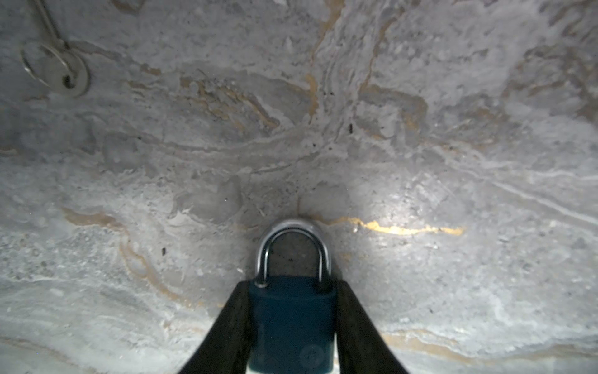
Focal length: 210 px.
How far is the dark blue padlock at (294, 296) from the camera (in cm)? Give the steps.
Physical size ≈ 3.5 cm
Opposite edges: (249, 296), (336, 296)
Size in the image = 336 - 249 = 87 px
Depth = focal length * physical size / size in the image = 210 * 3.5 / 87 = 8.4 cm
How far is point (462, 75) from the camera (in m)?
0.07
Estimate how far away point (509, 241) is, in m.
0.09
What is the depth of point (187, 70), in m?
0.08
